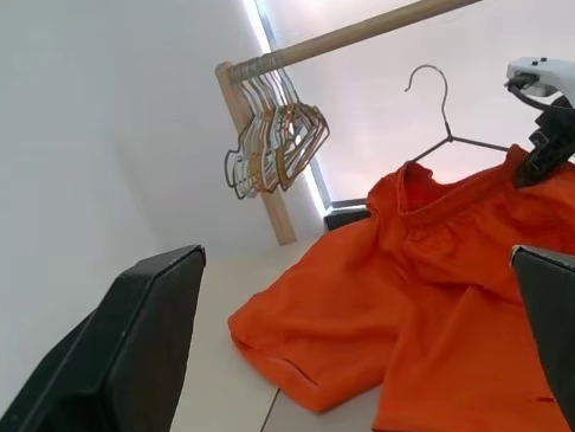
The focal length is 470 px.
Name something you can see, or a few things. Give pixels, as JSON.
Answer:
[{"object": "wire hanger", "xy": [450, 135]}]

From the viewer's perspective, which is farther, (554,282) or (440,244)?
(440,244)

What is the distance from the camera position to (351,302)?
1.740ft

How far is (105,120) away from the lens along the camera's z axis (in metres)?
0.929

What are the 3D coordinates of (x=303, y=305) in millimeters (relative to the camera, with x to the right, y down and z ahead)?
(19, 106, 546)

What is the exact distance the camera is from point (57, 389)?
62 mm

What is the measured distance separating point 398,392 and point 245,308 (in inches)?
9.98

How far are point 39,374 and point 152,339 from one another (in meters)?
0.016

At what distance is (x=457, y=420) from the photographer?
34.9 cm

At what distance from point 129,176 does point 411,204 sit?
2.013 ft

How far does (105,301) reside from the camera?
0.075 m

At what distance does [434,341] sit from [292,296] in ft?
0.601

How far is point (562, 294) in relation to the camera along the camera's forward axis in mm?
82

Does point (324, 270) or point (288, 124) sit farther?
point (288, 124)

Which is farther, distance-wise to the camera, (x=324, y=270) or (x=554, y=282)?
(x=324, y=270)

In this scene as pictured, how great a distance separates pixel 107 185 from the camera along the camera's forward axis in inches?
35.08

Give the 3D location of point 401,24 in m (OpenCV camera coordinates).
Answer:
(0.177, -0.297, 0.724)

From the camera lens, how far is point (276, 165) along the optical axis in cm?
73.4
